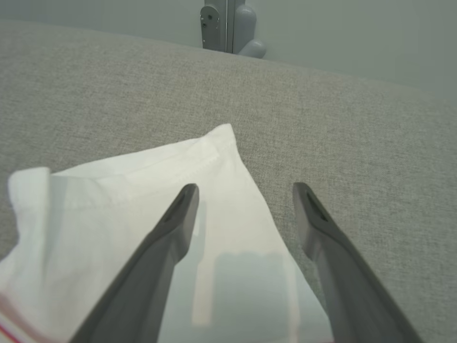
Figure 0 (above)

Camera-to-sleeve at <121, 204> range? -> 0.128 m.
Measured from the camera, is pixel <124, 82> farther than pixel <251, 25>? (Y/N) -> N.
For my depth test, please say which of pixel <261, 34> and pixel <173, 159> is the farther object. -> Pixel <261, 34>.
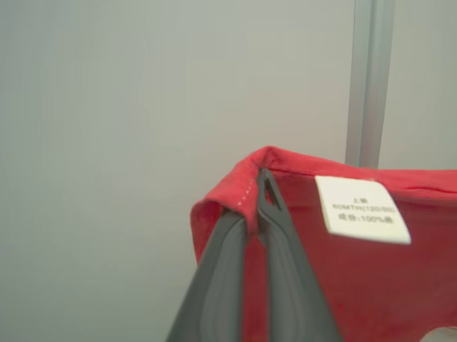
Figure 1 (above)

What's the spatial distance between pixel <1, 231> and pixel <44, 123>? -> 0.143 m.
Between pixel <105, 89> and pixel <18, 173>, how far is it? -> 0.130 m.
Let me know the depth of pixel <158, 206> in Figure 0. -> 0.128 m.
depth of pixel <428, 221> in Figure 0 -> 0.135 m.
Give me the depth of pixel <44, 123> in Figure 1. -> 0.242 m.
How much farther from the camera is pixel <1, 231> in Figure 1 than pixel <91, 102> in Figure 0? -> 0.121 m.
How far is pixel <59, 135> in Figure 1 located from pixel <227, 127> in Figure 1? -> 0.181 m.
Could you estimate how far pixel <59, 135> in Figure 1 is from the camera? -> 0.250 m.
